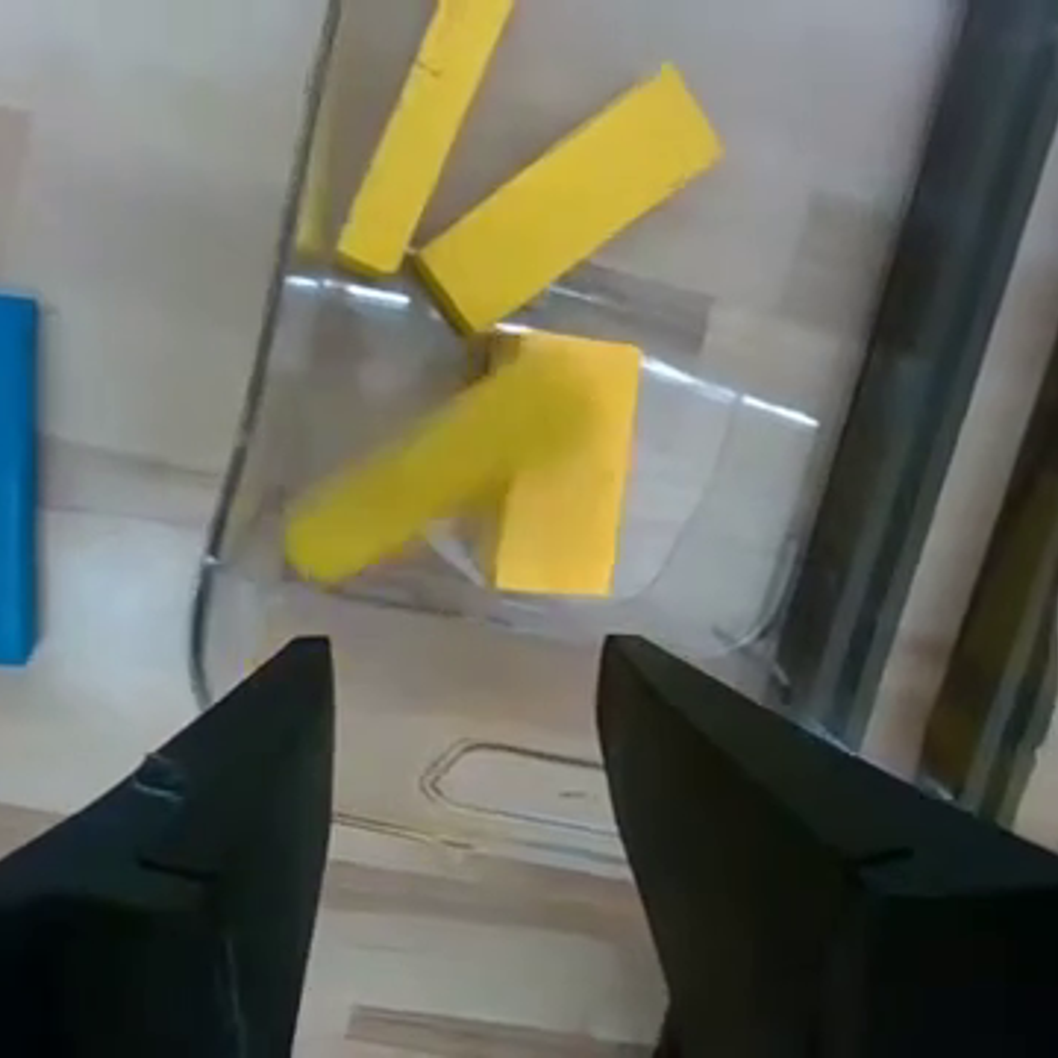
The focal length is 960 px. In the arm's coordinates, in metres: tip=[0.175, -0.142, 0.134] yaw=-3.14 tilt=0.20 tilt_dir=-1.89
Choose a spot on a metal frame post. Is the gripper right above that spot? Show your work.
Metal frame post: at (936, 383)
Going straight down, the gripper lands at: (412, 518)
Gap right in the picture ≈ 0.144 m
Gap up in the picture ≈ 0.033 m
Picture right, in the arm's axes = (cos(yaw), sin(yaw)) = (cos(-3.14), sin(-3.14)) = (-1.000, -0.002)
Picture up, in the arm's axes = (-sin(yaw), cos(yaw)) = (0.002, -1.000)
Move = gap right × picture right + gap up × picture up = 0.144 × (-1.000, -0.002) + 0.033 × (0.002, -1.000) = (-0.144, -0.033) m
Goal = tip + move = (0.175, -0.142) + (-0.144, -0.033) = (0.031, -0.175) m
Distance to move = √((-0.144)² + (-0.033)²) = 0.148 m
Lined up (within 0.02 m)? 0.148 ≥ 0.02, so no
